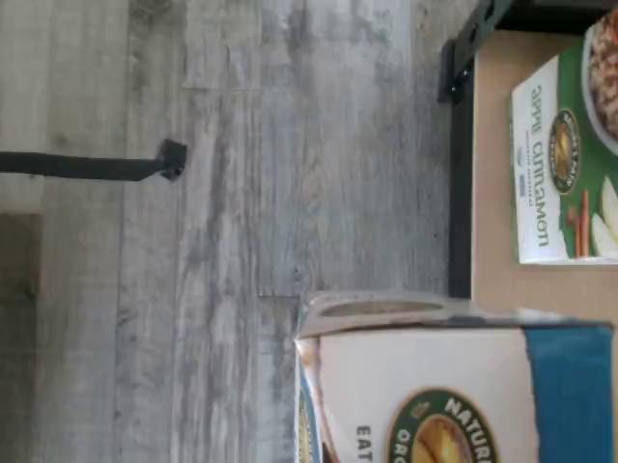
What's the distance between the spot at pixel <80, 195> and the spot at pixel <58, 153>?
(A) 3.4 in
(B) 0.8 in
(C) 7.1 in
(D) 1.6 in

D

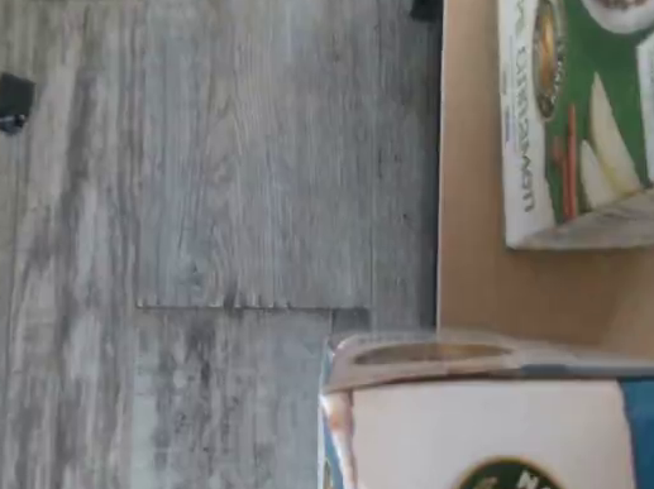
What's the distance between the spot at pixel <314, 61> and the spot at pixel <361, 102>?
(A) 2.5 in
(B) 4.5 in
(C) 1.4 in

C

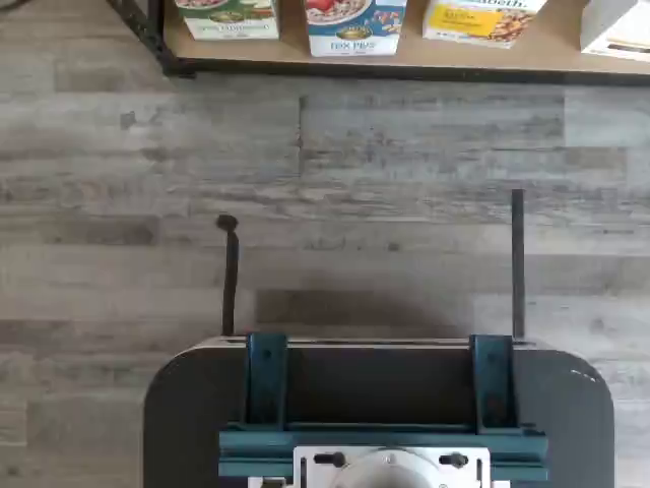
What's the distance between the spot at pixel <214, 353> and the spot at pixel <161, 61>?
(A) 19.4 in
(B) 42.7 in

A

